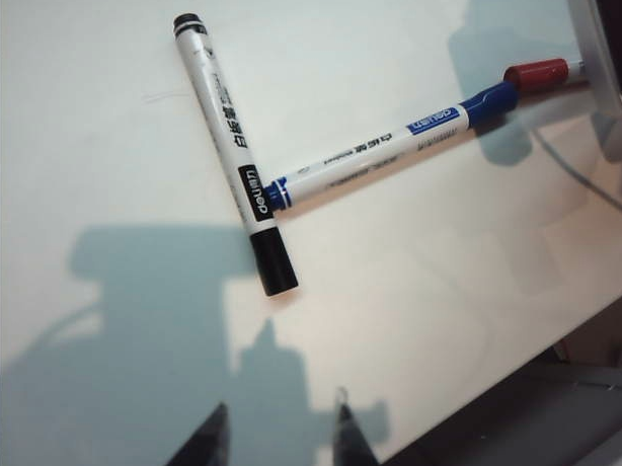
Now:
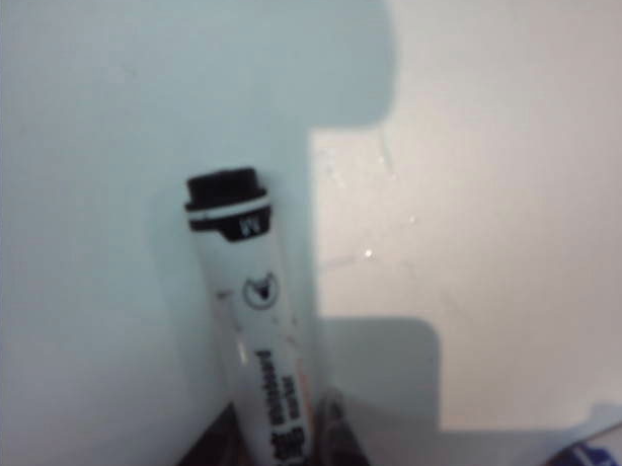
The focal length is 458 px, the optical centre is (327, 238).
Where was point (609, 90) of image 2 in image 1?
[272, 46]
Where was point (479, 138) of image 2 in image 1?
[224, 56]
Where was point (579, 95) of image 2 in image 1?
[261, 46]
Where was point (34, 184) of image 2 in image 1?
[40, 53]
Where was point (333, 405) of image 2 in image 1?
on the gripper
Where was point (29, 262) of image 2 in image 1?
[29, 84]
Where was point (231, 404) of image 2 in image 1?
on the gripper
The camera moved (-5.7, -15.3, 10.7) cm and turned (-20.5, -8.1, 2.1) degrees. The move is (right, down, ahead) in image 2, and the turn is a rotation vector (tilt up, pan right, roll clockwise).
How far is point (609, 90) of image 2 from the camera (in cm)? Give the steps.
In image 1: (272, 46)
Lens distortion: small
With the camera's turn undone = (272, 46) rotated by (20.5, 8.1, -2.1) degrees = (320, -188)
Disparity in x = 320 - 609 = -289 px
Pixels from centre = 320 - 327 = -7 px
Depth = (focal length * move right - pixels from centre * move ahead) / disparity = (458 * (-5.7) - (-7) * 10.7) / (-289) = (-2610.6 - (-74.9)) / (-289) = -2535.7 / (-289) = 8.8 cm
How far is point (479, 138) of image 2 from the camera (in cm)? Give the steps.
In image 1: (224, 56)
Lens distortion: small
With the camera's turn undone = (224, 56) rotated by (20.5, 8.1, -2.1) degrees = (263, -164)
Disparity in y = -164 - 138 = -302 px
Pixels from centre = -164 - 238 = -402 px
Depth = (focal length * move down - pixels from centre * move ahead) / disparity = (458 * (-15.3) - (-402) * 10.7) / (-302) = (-7007.4 - (-4301.4)) / (-302) = -2706 / (-302) = 9.0 cm
